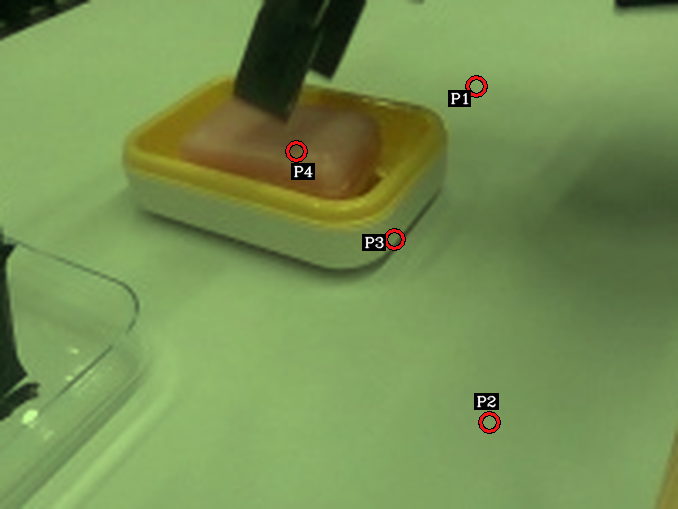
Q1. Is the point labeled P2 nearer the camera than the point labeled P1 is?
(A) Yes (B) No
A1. (A)

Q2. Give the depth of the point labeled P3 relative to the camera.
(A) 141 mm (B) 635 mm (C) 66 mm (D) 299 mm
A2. (D)

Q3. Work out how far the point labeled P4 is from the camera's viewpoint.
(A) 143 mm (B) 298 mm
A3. (B)

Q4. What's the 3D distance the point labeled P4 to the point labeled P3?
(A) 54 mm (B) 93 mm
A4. (A)

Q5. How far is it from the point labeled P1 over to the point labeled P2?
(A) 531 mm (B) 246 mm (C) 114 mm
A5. (B)

